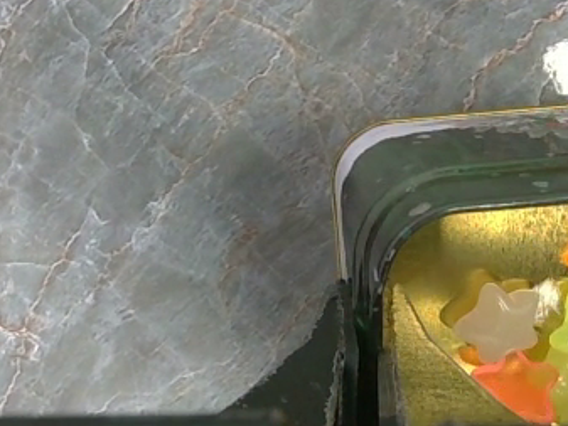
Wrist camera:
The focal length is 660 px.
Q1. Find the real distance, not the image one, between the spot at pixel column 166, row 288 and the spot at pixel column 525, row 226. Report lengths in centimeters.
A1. 10.8 centimetres.

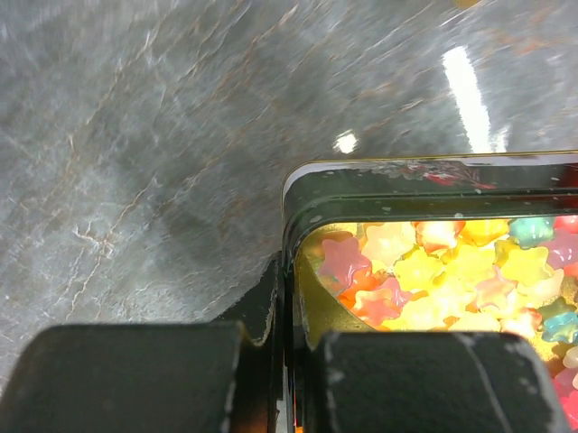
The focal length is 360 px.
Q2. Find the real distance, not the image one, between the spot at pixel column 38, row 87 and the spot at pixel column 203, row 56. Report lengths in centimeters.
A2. 8.0 centimetres.

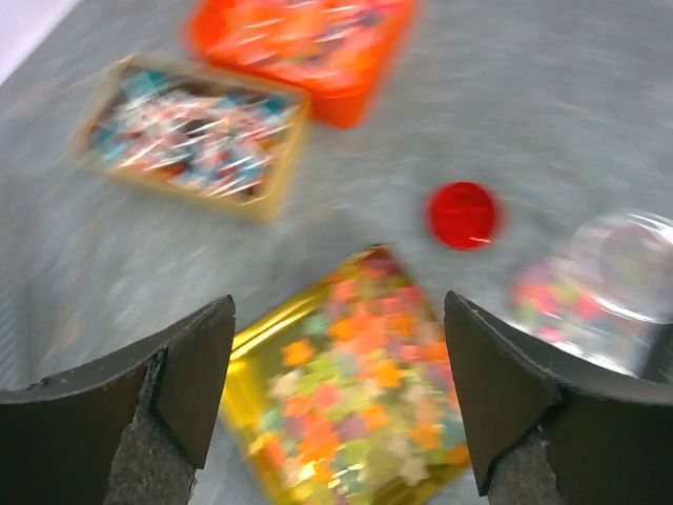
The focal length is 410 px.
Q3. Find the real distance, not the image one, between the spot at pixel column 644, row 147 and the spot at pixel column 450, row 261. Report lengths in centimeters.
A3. 21.6 centimetres.

